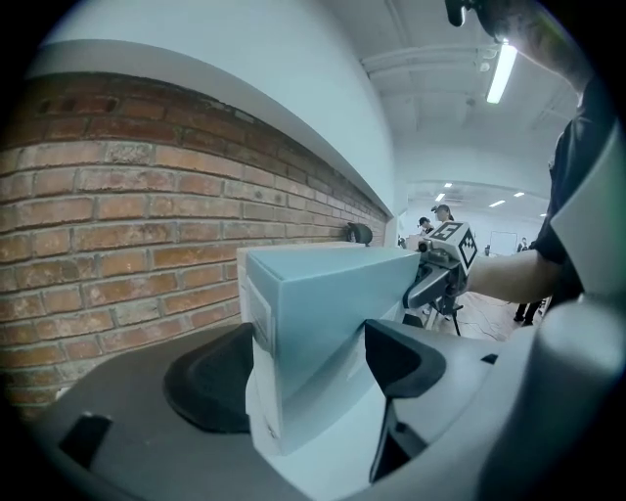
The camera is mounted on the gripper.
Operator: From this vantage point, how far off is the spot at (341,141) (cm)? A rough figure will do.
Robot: 56 centimeters
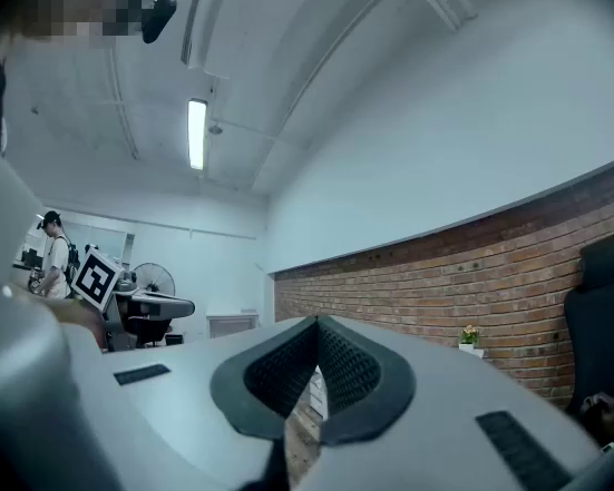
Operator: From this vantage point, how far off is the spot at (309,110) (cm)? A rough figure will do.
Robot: 167 centimeters
